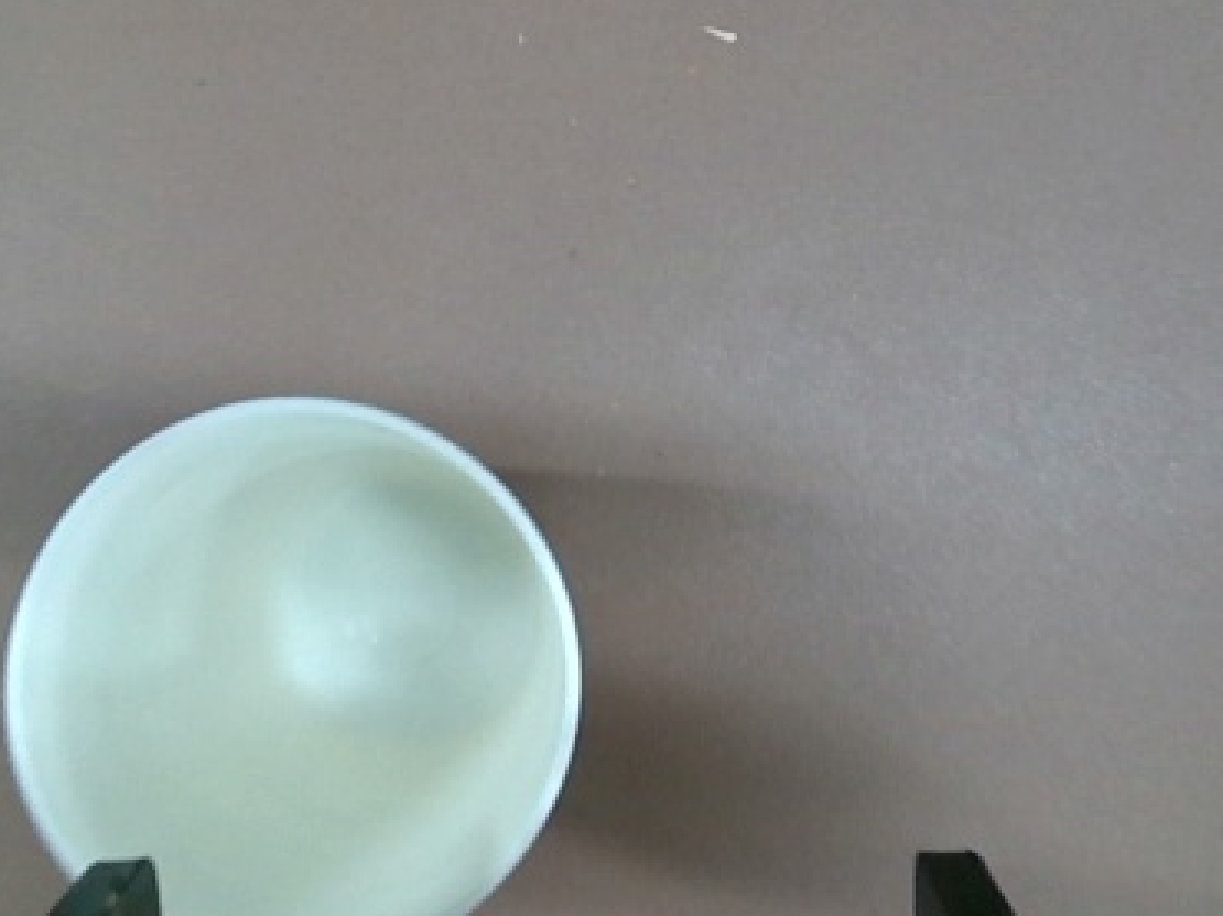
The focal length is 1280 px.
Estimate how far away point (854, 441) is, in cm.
24.5
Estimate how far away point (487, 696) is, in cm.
24.5
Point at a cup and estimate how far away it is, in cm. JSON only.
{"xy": [295, 643], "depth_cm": 24.3}
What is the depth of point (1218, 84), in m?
0.24
